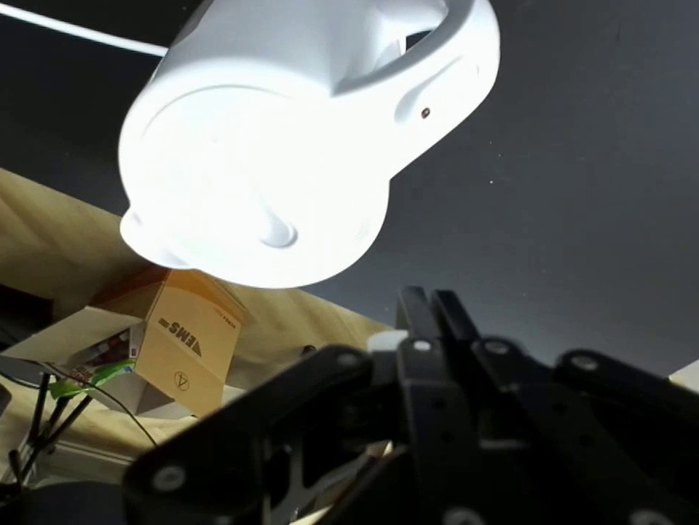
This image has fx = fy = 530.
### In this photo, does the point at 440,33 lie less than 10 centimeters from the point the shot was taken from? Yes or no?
no

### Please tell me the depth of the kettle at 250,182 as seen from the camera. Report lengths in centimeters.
Around 23 centimeters.

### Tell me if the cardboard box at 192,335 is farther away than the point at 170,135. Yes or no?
yes

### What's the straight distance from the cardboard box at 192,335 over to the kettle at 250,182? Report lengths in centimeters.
Roughly 136 centimeters in a straight line.

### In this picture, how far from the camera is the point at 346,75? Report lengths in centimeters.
I'd estimate 22 centimeters.

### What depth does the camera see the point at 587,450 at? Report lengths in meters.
Estimated at 0.09 meters.

